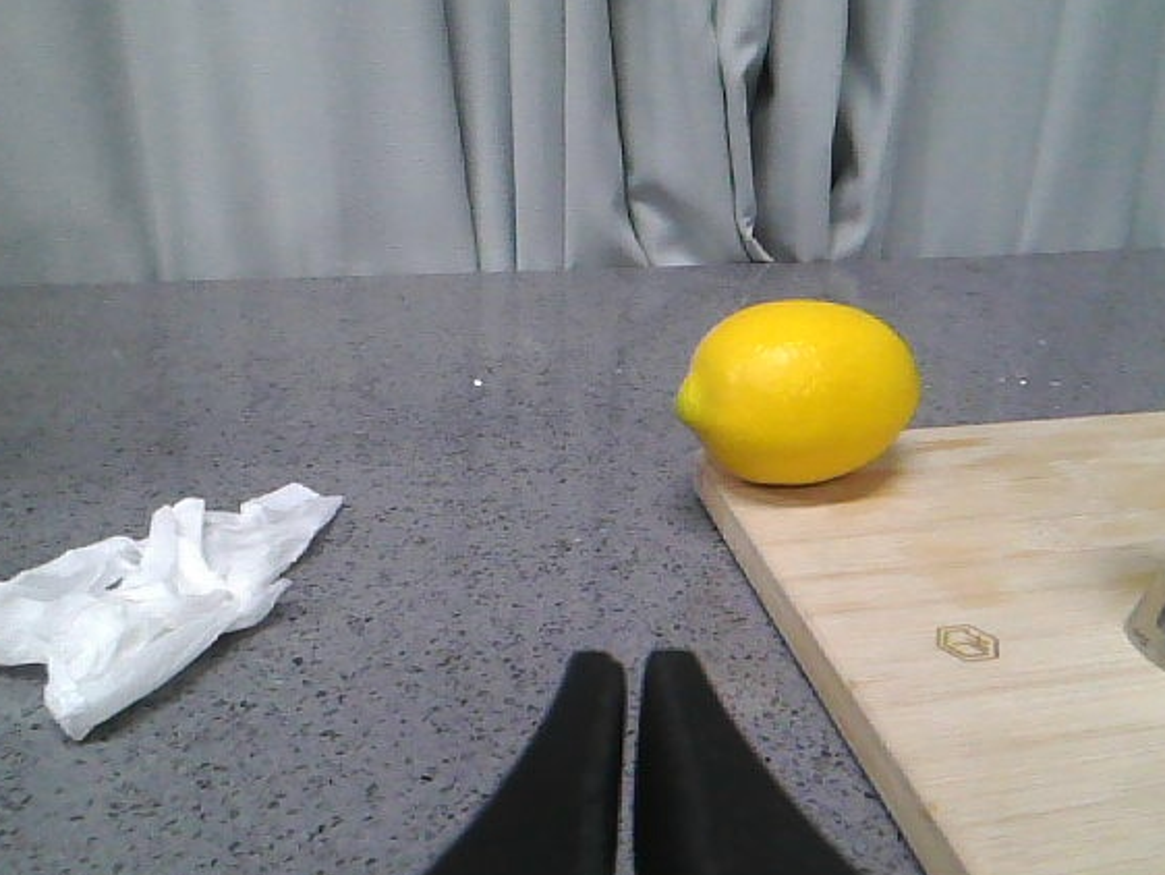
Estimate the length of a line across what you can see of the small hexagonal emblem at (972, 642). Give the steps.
Actual size ≈ 1.7 cm
Edges: (938, 642), (998, 642)
Size in the image = 998 - 938 = 60 px
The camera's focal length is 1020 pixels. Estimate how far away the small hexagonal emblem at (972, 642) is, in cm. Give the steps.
Depth = focal length · actual size / size in the image = 1020 · 1.7 / 60 = 28.9 cm
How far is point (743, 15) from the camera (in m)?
0.63
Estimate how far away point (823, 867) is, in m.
0.07
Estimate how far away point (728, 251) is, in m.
0.72
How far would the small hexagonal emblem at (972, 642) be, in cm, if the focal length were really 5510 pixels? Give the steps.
Depth = focal length · actual size / size in the image = 5510 · 1.7 / 60 = 156.1 cm
